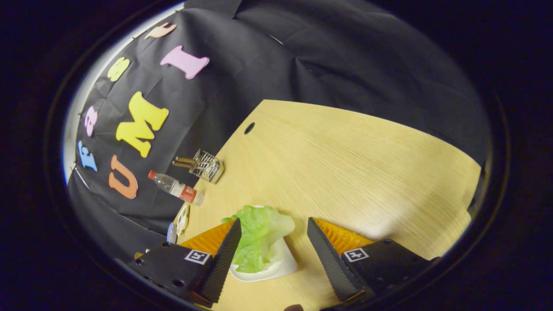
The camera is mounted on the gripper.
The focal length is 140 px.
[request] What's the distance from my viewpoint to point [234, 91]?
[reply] about 0.689 metres
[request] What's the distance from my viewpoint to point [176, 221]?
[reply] about 0.674 metres
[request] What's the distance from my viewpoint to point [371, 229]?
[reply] about 0.096 metres
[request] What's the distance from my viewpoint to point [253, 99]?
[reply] about 0.748 metres
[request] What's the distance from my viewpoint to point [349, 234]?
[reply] about 0.092 metres
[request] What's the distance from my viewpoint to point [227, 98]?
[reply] about 0.693 metres
